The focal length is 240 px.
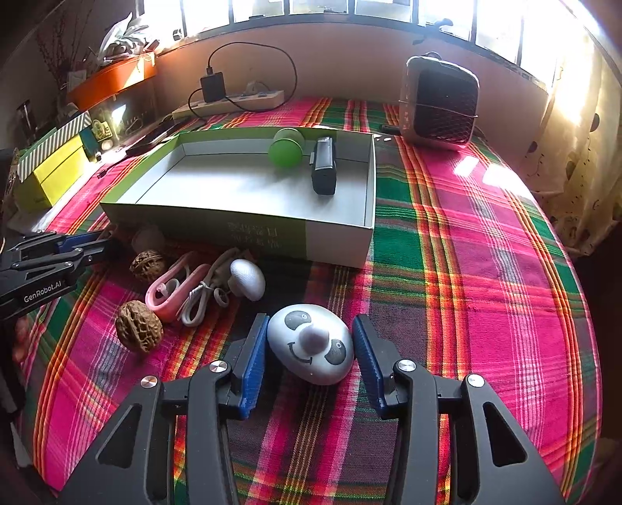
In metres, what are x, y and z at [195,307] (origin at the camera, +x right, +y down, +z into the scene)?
(-0.069, 0.028, 0.132)

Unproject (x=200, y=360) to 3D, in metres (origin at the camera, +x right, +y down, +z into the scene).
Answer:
(-0.061, 0.056, 0.115)

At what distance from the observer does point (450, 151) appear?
0.28m

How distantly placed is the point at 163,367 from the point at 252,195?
155 millimetres

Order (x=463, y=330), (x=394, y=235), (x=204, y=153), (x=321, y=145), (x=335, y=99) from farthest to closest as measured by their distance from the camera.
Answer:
(x=335, y=99) > (x=204, y=153) > (x=321, y=145) > (x=394, y=235) > (x=463, y=330)

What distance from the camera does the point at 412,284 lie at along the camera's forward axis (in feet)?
0.47

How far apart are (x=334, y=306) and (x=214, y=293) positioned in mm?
71

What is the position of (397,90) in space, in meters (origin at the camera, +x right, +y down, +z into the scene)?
(0.196, -0.380, 0.409)

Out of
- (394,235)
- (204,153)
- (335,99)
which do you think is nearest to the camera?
(394,235)

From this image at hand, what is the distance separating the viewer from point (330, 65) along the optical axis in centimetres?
39.7

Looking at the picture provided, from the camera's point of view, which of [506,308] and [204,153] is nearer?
[506,308]

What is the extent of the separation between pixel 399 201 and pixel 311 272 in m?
0.11

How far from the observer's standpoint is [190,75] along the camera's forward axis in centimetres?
42.9

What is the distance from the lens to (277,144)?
208mm

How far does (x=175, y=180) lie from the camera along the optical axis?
0.759 ft

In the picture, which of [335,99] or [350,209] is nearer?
[350,209]

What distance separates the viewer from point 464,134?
0.814 feet

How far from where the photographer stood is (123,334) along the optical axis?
0.315 feet

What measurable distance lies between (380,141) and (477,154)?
0.18 metres

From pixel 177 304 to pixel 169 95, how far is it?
2.224ft

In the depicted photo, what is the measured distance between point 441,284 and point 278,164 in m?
0.18

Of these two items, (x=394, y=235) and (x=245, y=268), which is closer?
(x=245, y=268)

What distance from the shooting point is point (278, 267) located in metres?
0.15
